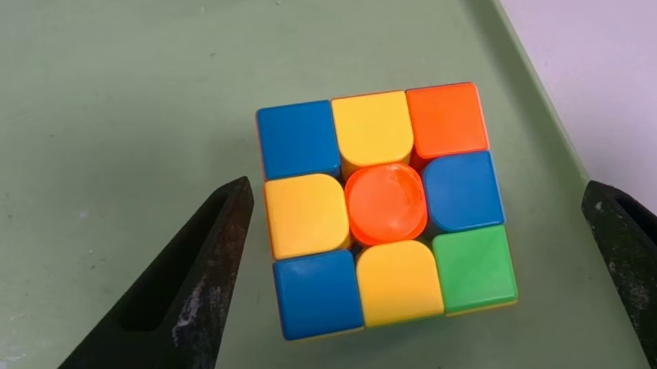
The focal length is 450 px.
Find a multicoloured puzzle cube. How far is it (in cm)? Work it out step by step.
Position in the image: (390, 241)
Edge pixels: (268, 226), (498, 189)
Apparent span = √((498 − 268)² + (226 − 189)²) = 233 px
True span ≈ 5.5 cm
Depth = focal length × true span ÷ apparent span = 450 × 5.5 ÷ 233 = 10.6 cm
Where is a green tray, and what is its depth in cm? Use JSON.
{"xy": [120, 57], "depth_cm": 16.3}
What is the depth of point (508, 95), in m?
0.173
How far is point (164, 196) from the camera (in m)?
0.155
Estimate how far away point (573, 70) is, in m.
0.182
